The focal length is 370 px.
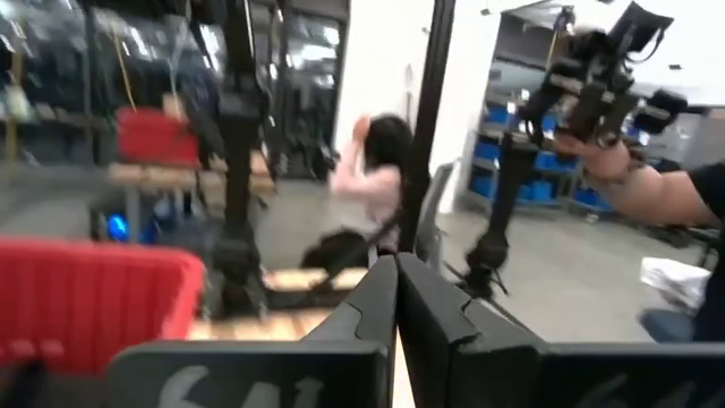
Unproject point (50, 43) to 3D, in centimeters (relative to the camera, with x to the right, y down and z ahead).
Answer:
(-318.1, -166.1, 367.5)

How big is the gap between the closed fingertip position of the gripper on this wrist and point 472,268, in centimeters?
90.9

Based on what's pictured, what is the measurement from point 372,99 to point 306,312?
353.4cm

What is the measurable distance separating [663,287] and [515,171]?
139.3cm

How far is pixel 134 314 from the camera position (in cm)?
50.6

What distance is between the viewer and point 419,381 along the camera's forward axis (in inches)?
3.19

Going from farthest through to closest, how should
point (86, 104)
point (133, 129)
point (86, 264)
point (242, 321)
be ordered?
1. point (86, 104)
2. point (133, 129)
3. point (242, 321)
4. point (86, 264)

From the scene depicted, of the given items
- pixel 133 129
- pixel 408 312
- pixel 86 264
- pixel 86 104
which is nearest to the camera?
pixel 408 312

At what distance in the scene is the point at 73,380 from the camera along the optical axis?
0.490 m

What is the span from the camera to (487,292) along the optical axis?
0.980 metres

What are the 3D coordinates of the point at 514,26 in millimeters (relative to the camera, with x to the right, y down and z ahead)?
(1822, -2198, 4417)

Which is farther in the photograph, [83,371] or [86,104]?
[86,104]

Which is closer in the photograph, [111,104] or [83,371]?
[83,371]

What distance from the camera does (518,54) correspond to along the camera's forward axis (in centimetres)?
452.5

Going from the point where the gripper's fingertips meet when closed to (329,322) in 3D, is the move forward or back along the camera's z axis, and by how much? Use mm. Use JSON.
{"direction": "back", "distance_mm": 45}

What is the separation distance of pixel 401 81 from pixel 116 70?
3.009 m

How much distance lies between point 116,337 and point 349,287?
0.516 m

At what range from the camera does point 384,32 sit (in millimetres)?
3906

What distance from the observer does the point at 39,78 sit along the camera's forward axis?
12.203ft

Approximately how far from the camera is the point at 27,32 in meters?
3.614

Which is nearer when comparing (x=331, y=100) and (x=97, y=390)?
(x=97, y=390)

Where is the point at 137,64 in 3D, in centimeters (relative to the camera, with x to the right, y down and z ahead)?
(-235.9, -149.2, 377.1)

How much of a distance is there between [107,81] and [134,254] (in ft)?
14.164

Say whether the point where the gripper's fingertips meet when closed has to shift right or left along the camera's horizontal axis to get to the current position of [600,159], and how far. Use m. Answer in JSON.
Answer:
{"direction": "right", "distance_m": 0.405}

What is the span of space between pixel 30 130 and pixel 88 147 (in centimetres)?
53.3

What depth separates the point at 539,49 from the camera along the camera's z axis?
4579 mm

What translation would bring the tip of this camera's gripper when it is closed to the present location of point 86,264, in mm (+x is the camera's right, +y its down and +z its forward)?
(-376, 56, 368)
